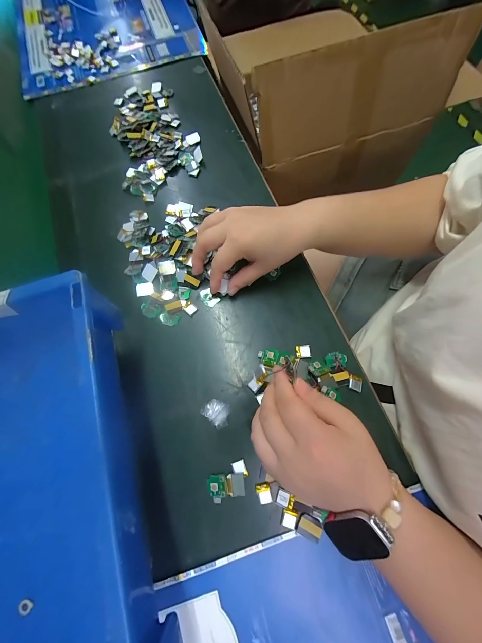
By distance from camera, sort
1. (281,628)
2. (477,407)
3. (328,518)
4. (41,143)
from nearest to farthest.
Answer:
(477,407) → (328,518) → (281,628) → (41,143)

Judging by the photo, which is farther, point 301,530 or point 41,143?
point 41,143

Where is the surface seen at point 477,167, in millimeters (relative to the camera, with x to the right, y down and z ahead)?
(233, -151, 249)

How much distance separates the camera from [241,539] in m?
0.251

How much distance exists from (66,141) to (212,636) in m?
0.699

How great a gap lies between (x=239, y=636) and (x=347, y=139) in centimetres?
68.6

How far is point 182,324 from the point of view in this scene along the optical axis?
32.1cm

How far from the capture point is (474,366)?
18.5 cm

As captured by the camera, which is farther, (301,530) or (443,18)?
(443,18)

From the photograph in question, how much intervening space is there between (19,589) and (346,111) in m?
0.708

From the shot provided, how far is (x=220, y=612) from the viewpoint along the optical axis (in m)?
0.234

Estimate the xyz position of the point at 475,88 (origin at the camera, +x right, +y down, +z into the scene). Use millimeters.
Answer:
(459, -456, 495)

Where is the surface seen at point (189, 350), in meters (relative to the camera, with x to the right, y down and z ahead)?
(-0.063, 0.036, 0.310)

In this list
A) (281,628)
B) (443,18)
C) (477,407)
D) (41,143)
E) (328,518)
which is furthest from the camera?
(41,143)

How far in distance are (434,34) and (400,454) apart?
0.605 m

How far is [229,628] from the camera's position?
23.0cm

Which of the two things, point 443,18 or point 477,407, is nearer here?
point 477,407

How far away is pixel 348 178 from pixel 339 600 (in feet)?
2.096

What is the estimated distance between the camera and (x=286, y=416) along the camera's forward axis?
8.25 inches

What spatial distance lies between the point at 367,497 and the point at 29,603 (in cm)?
26.4

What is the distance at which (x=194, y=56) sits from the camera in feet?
1.655

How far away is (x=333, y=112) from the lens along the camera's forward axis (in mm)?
437

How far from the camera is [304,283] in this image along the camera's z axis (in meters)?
0.341
